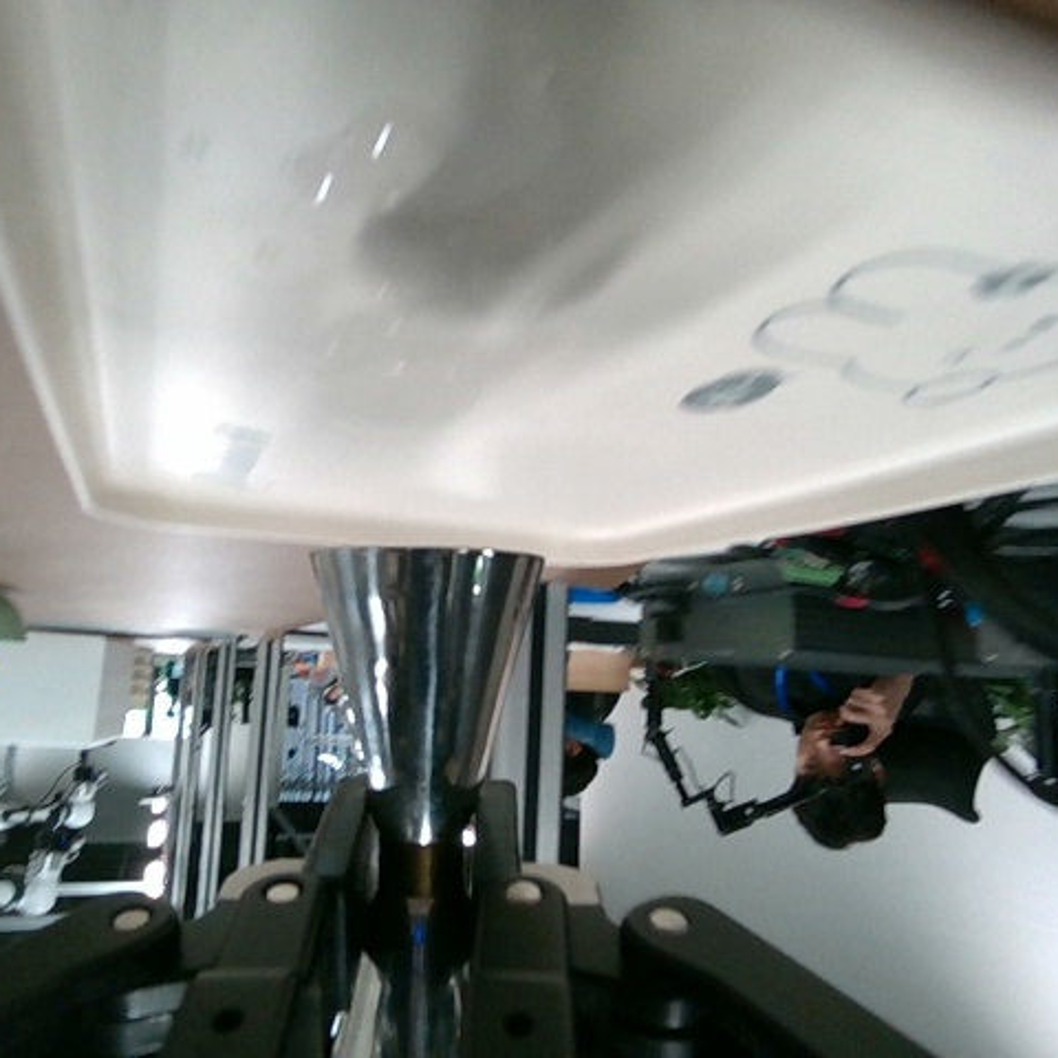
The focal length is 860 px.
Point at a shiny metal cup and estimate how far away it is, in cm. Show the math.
Position in the image: (422, 622)
Opposite edges: (427, 549), (427, 845)
Size in pixels = 845 - 549 = 296 px
Actual size ≈ 4.7 cm
Distance from the camera = focal length * actual size / size in pixels = 860 * 4.7 / 296 = 13.7 cm
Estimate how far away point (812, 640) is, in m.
0.43
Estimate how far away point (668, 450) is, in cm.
23.9
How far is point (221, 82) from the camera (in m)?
0.10
